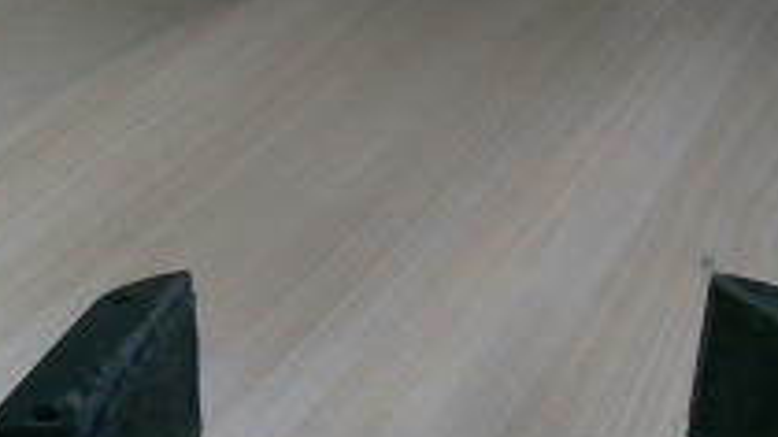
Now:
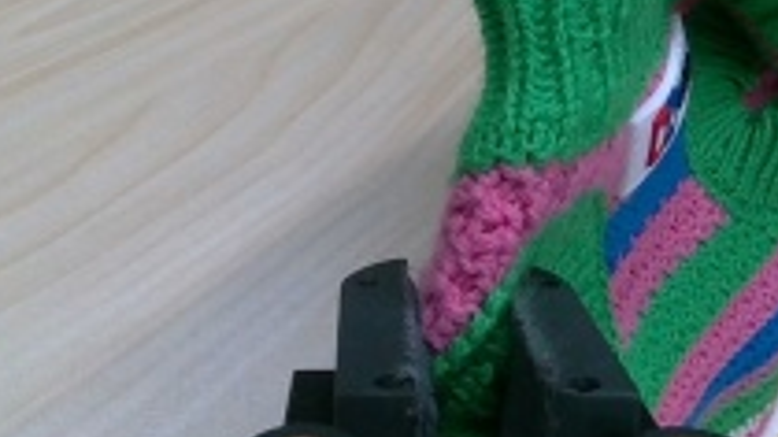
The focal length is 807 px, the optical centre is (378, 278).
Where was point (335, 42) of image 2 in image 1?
out of view
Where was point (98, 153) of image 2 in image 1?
out of view
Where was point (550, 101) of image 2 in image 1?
out of view
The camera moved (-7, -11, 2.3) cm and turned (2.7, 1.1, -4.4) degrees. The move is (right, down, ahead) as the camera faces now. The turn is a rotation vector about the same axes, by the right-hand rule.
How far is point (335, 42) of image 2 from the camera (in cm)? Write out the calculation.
In image 1: out of view, so can't triangulate
Depth by eye ≈ 28.4 cm
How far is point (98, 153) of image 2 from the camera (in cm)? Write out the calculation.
In image 1: out of view, so can't triangulate
Depth by eye ≈ 22.6 cm
